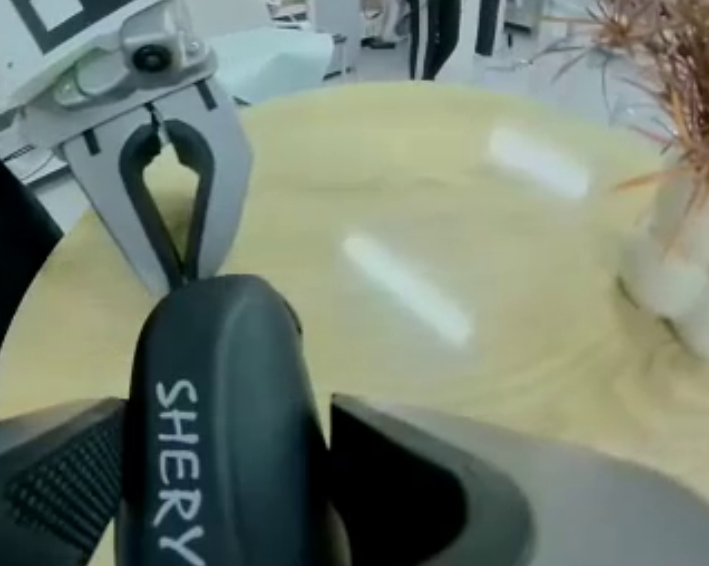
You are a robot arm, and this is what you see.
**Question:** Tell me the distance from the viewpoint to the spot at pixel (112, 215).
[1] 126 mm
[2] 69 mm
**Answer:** 1

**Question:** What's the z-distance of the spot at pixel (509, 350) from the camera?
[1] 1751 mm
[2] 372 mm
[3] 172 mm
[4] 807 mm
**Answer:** 3

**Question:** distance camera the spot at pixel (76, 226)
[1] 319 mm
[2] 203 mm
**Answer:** 2

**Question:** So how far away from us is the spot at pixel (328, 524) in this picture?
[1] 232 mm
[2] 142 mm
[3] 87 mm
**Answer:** 3

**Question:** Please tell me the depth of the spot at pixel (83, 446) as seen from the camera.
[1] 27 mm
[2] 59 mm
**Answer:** 2

